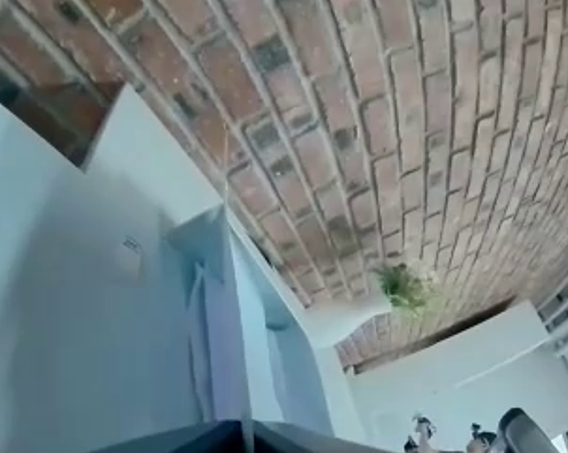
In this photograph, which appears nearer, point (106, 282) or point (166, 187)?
point (106, 282)

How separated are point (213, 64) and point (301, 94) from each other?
0.438ft

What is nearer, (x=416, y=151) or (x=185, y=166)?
(x=185, y=166)

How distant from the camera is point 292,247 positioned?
0.664 metres

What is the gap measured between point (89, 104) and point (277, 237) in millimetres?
430

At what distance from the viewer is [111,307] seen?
14.2 cm

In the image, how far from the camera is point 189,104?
0.380 meters

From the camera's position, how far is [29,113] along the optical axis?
0.288 metres

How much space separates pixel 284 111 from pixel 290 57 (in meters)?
0.080

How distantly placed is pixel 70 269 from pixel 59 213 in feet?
0.120

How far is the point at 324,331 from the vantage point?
0.627 m

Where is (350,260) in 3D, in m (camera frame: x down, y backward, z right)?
(0.089, -0.776, 0.183)

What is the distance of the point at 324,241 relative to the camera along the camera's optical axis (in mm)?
683

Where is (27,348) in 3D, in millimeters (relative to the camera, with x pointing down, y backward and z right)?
(47, -83, -107)

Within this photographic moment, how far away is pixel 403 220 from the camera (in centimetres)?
71.3

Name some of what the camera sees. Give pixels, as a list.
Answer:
- paper (220,333)

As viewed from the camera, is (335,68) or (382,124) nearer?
(335,68)

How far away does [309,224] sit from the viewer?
624mm
